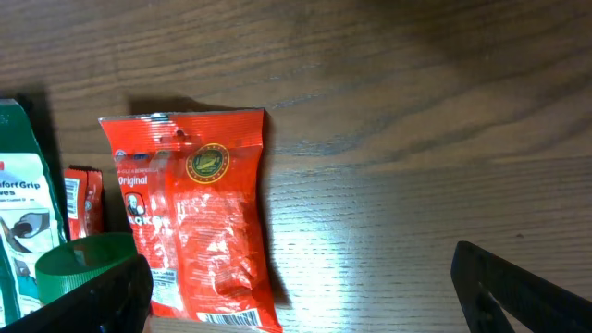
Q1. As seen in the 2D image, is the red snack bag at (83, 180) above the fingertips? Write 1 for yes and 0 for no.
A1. 1.

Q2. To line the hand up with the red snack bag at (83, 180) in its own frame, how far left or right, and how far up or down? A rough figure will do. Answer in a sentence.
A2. You'd move 17 centimetres to the left and 4 centimetres down.

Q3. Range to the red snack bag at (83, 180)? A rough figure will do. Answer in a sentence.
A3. It's roughly 24 centimetres from the lens.

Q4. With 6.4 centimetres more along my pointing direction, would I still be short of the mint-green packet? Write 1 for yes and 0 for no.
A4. 1

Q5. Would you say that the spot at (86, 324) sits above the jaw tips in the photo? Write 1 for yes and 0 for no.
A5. 0.

